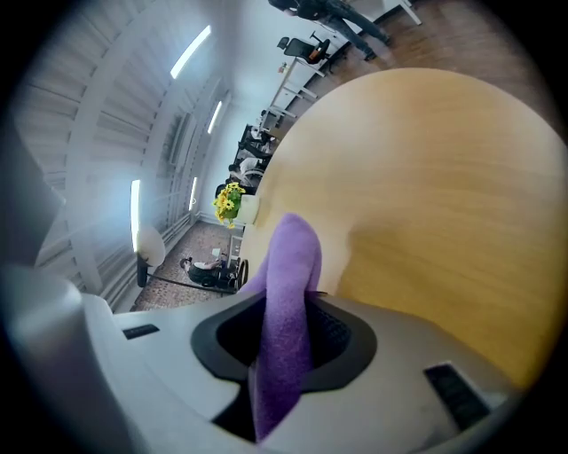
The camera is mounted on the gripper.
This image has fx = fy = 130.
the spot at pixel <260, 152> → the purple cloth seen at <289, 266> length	3.0 m
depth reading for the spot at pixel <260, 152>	2.6 m
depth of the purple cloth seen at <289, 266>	0.1 m
